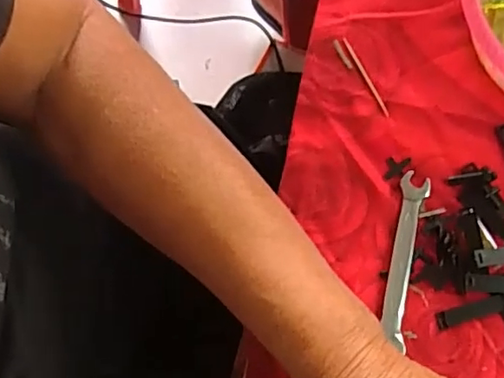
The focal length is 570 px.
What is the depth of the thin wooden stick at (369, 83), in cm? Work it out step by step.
Endpoints: (343, 40), (389, 116)
Physical span ≈ 5.8 cm
Span in the image = √((389 - 343)² + (116 - 40)²) = 89 px
Depth = focal length × physical span / span in the image = 570 × 5.8 / 89 = 37.1 cm
